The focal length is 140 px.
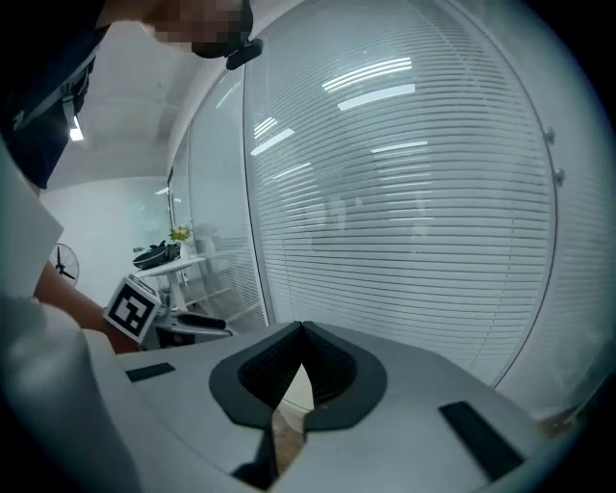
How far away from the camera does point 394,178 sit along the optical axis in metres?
0.29

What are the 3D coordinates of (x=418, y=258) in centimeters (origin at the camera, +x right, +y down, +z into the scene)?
(26.4, 3.3, 29.9)

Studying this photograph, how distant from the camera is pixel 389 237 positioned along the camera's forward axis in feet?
1.07

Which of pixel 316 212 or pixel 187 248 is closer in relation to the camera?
pixel 316 212

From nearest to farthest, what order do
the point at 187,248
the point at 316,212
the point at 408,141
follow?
the point at 408,141
the point at 316,212
the point at 187,248

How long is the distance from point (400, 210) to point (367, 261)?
154mm

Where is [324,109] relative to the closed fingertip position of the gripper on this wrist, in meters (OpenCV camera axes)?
(0.054, -0.429, 0.209)

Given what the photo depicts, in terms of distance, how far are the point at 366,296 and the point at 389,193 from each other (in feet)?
0.93

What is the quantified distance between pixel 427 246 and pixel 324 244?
271 mm

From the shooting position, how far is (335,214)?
39.0 centimetres

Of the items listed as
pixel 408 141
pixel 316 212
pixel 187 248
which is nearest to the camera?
pixel 408 141

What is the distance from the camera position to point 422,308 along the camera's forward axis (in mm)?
309

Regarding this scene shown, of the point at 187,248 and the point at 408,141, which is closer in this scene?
the point at 408,141

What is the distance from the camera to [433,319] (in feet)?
0.96

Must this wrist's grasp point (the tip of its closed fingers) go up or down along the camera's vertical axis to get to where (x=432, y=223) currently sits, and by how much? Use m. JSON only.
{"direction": "up", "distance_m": 0.100}

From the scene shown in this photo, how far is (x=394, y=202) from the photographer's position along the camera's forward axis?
303 mm

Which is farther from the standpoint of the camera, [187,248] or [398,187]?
[187,248]

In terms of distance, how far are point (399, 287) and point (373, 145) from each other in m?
0.36

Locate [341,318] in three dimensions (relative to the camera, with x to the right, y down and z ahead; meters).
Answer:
(0.111, 0.246, 0.450)

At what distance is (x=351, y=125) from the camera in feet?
0.98

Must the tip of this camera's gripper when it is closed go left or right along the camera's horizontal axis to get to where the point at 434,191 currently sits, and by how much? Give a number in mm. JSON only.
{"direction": "right", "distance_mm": 285}

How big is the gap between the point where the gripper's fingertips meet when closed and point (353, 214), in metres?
0.31

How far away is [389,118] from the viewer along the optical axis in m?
0.25

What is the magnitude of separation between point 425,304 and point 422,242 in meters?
0.17

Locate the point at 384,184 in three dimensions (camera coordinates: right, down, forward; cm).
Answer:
(17.9, -14.2, 30.4)

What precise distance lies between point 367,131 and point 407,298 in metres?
0.43

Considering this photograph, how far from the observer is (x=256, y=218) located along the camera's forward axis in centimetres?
56.4
